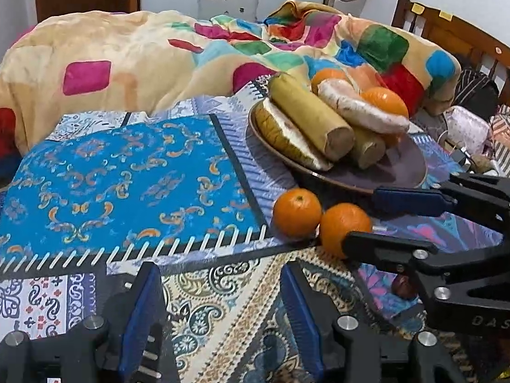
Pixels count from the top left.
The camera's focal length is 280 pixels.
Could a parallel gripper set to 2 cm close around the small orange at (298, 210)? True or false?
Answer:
False
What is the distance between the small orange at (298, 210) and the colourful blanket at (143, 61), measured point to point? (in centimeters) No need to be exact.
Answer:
About 44 cm
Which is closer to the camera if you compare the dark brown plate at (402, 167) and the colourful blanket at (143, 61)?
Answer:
The dark brown plate
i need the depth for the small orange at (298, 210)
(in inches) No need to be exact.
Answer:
About 7 in
